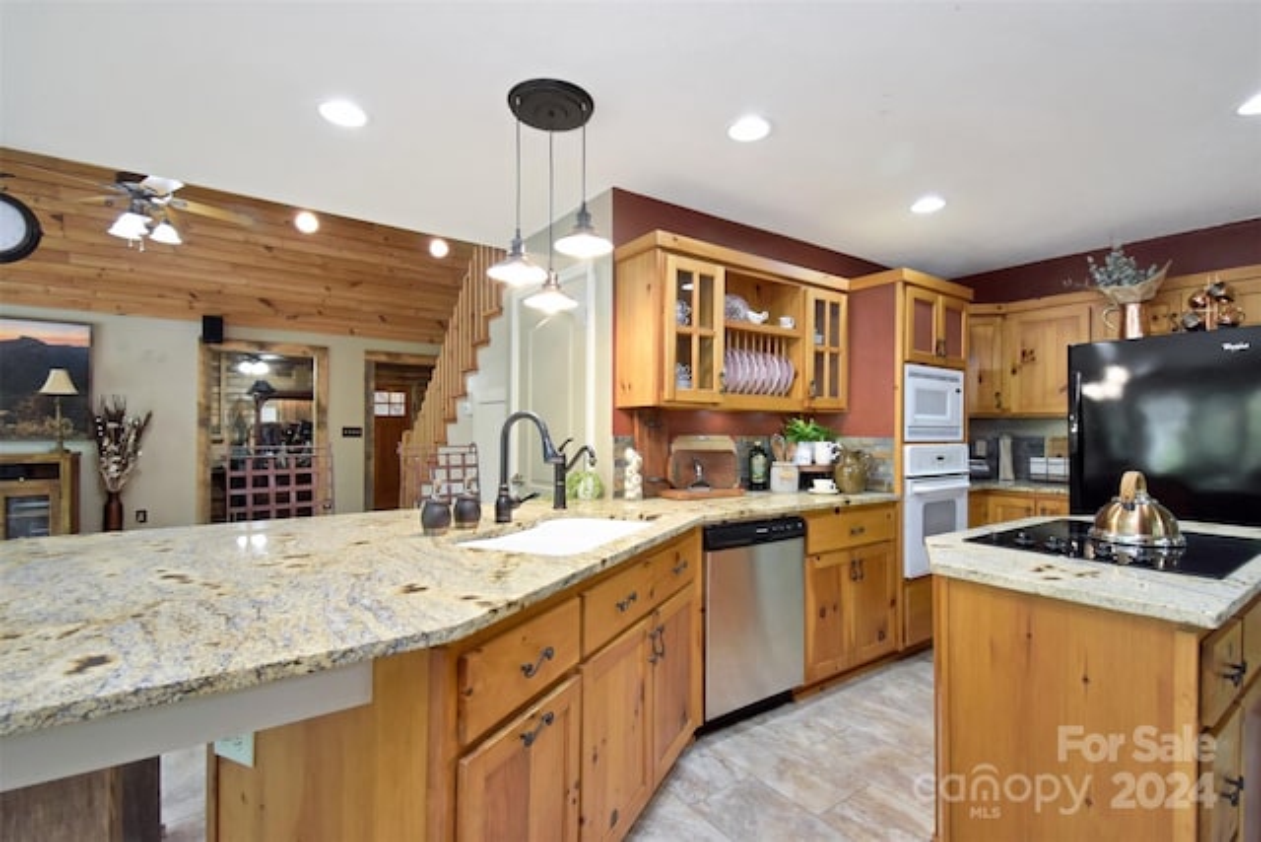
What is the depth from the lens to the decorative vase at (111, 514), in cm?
517.6
